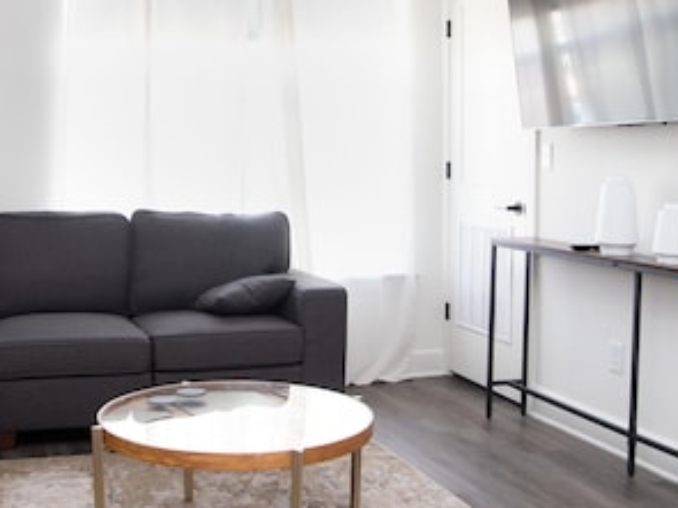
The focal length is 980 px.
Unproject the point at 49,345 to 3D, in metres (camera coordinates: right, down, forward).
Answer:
(-1.13, 0.36, 3.79)

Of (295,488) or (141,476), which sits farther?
(141,476)

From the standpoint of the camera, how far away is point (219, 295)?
13.8 feet

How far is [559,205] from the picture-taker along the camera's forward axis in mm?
4343

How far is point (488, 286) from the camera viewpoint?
4925mm

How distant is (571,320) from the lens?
4337mm

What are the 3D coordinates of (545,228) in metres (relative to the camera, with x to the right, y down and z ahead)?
(0.92, -0.12, 4.46)

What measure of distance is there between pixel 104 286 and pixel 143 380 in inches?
25.2

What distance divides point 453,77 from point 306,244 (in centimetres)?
118

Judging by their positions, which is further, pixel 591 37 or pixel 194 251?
pixel 194 251

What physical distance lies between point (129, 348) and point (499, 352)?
1.88m

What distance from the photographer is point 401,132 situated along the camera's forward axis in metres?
5.13

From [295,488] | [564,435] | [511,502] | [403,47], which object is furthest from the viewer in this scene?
[403,47]

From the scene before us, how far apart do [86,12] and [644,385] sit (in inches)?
116

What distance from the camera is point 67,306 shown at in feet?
14.2

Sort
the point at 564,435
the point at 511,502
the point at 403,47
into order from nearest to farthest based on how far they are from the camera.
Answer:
1. the point at 511,502
2. the point at 564,435
3. the point at 403,47

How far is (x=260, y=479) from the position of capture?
357cm

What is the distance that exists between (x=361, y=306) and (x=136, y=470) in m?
1.80

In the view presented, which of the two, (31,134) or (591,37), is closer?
(591,37)

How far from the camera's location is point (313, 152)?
4962 millimetres

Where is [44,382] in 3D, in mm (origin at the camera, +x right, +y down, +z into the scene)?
(-1149, 501, 3794)

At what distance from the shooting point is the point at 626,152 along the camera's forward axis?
3915mm

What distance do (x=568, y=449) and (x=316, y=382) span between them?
105 cm
